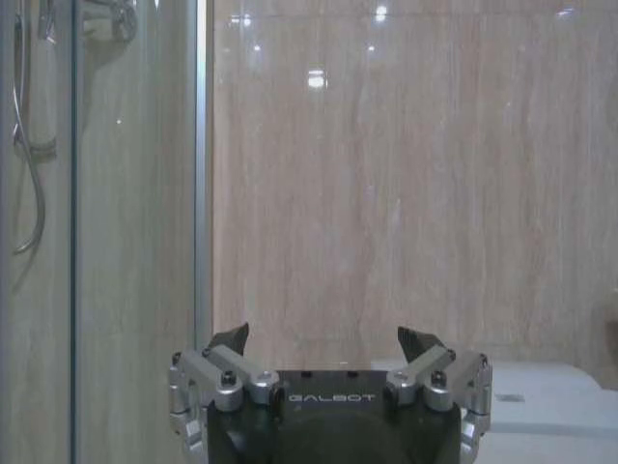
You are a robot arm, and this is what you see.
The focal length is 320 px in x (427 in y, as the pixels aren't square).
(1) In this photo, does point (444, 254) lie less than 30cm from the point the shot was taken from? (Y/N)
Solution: N
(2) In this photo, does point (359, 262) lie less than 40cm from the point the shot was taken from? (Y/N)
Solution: N
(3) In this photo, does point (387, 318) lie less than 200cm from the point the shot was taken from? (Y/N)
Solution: Y
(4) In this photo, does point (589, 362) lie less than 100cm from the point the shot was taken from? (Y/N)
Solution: Y
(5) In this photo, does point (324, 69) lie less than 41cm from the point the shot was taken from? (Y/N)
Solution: N
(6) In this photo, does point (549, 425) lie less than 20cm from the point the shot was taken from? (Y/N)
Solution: N
